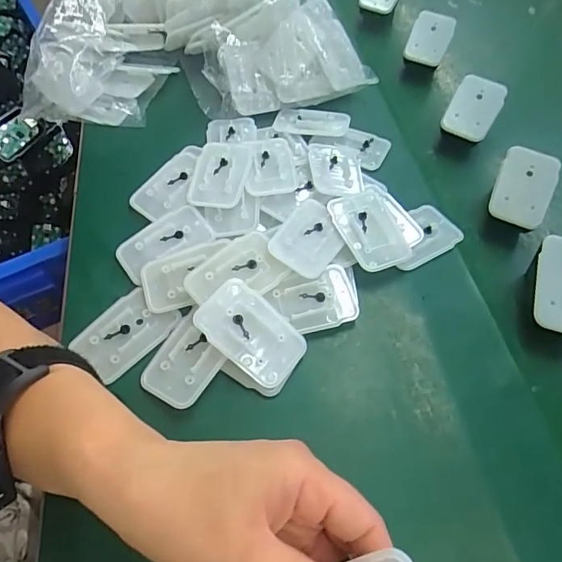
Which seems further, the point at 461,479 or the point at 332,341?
the point at 332,341

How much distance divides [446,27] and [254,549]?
494mm

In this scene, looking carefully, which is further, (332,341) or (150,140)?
(150,140)

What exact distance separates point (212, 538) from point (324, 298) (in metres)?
0.18

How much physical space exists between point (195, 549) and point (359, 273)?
21.9 cm

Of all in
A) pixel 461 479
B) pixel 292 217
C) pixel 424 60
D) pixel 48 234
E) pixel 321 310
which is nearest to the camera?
pixel 461 479

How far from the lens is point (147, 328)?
30.5cm

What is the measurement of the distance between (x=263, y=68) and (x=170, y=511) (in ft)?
1.21

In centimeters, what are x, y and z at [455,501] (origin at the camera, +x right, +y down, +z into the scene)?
(9.7, 12.3, 25.3)

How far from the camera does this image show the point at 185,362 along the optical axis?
0.960ft

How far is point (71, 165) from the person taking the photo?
0.57m

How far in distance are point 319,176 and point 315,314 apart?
0.12 m

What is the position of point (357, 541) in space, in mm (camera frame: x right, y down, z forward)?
(30, 103, 180)

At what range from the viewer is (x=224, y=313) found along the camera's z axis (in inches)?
11.49

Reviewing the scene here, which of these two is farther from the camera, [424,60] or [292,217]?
[424,60]

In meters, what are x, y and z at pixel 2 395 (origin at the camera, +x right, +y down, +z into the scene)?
(-0.129, 0.053, 0.210)

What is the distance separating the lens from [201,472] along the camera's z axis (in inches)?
6.90

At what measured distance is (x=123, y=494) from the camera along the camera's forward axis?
0.17 m

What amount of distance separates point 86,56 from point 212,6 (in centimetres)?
12.8

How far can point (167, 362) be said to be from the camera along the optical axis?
290mm

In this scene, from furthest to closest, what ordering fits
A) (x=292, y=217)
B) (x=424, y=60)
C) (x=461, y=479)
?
(x=424, y=60) > (x=292, y=217) > (x=461, y=479)

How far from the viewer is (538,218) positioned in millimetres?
351

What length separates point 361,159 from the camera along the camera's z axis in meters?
0.40
